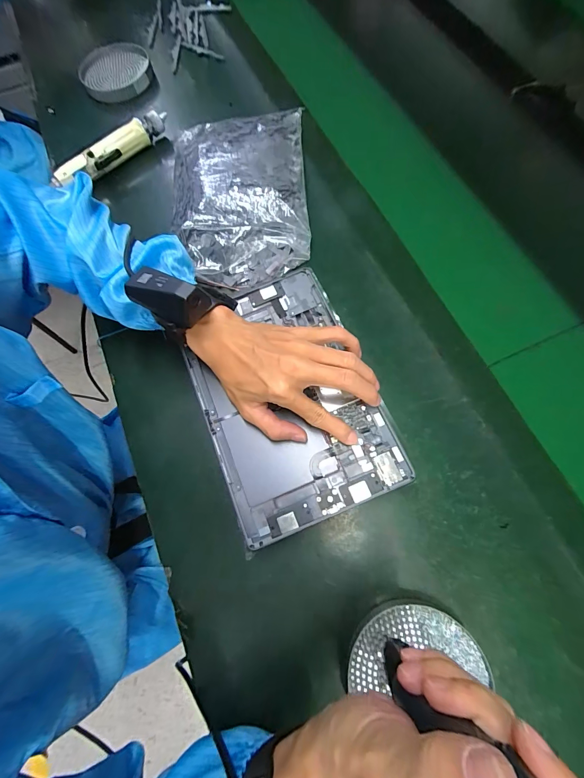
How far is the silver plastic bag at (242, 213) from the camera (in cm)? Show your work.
Edge pixels: (238, 118), (238, 295)
Real size across the line of sight ≈ 23.7 cm
Apparent size = 295 − 118 = 177 px
Focal length ≈ 330 px
Distance = focal length × real size / apparent size = 330 × 23.7 / 177 = 44.2 cm
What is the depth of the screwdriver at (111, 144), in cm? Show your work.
Edge pixels: (55, 184), (166, 114)
Real size across the line of sight ≈ 19.2 cm
Apparent size = √((166 − 55)² + (184 − 114)²) = 131 px
Distance = focal length × real size / apparent size = 330 × 19.2 / 131 = 48.4 cm
